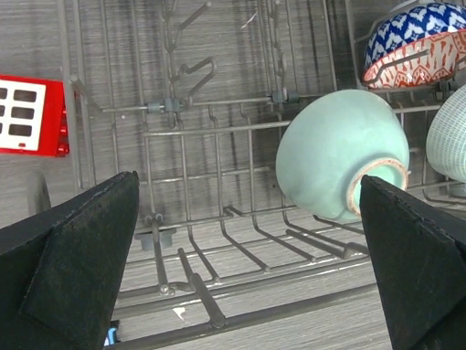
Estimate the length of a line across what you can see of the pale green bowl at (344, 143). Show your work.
True size ≈ 10.9 cm
Opposite edges: (284, 193), (397, 120)
Apparent size = √((397 - 284)² + (193 - 120)²) = 135 px
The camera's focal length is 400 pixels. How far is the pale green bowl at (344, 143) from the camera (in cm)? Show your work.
Distance from the camera = focal length · true size / apparent size = 400 · 10.9 / 135 = 32.3 cm
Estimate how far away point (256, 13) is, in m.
0.41
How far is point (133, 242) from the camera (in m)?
0.36
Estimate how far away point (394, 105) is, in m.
0.40
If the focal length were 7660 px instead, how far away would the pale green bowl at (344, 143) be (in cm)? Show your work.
Distance from the camera = focal length · true size / apparent size = 7660 · 10.9 / 135 = 618.5 cm
